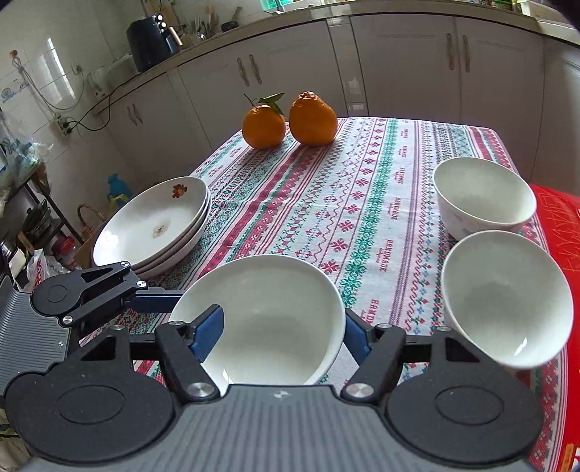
How far is point x=414, y=224 from me, looking through this camera in centimetres?
=> roughly 25.8 cm
Need the farther of point x=505, y=248 and point x=147, y=267 from the camera.
=> point x=147, y=267
distance camera point x=282, y=315
In centimetres, please.
=> roughly 16.2 cm
